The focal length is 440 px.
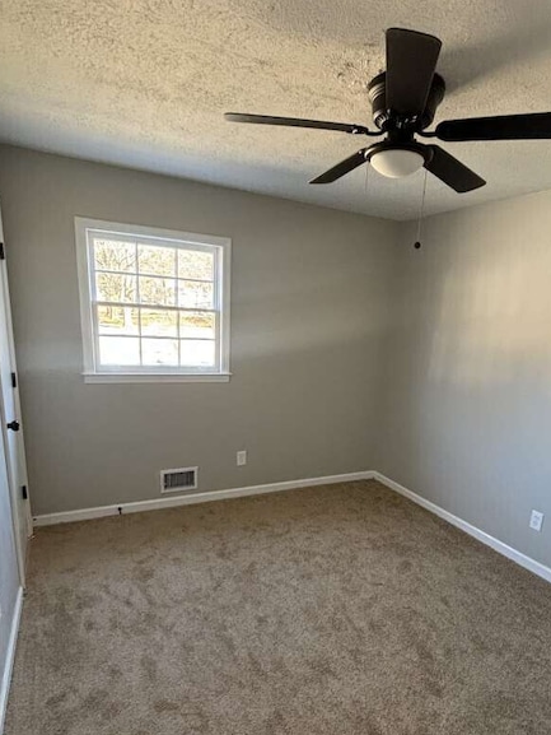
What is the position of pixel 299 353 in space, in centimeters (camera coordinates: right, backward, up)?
(22, -388, 9)

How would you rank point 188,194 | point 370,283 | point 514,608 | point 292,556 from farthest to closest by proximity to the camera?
point 370,283 > point 188,194 > point 292,556 > point 514,608

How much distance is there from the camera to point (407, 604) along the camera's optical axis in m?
2.33

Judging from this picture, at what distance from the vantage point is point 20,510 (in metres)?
2.70

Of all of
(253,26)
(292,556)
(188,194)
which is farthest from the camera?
(188,194)

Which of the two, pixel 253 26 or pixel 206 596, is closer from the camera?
pixel 253 26

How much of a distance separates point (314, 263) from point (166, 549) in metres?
2.52

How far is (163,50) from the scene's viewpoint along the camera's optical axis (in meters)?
1.77

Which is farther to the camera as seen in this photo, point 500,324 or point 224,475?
point 224,475

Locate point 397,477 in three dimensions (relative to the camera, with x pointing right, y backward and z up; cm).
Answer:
(116, -403, -106)

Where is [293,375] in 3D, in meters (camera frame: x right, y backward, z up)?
(0.17, -3.88, -0.10)

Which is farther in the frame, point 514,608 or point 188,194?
point 188,194

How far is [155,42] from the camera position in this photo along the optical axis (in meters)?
1.73

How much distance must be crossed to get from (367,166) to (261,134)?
0.66m

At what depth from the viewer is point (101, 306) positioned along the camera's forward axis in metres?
3.26

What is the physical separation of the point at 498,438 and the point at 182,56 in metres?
2.82

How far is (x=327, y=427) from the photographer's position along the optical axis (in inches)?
161

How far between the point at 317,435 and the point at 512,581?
1983 mm

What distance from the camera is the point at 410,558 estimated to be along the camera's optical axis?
2.82 m

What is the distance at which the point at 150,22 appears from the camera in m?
1.62

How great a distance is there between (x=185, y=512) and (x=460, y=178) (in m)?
2.85

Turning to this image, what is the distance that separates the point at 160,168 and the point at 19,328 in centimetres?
138

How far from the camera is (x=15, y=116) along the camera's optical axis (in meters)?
2.50
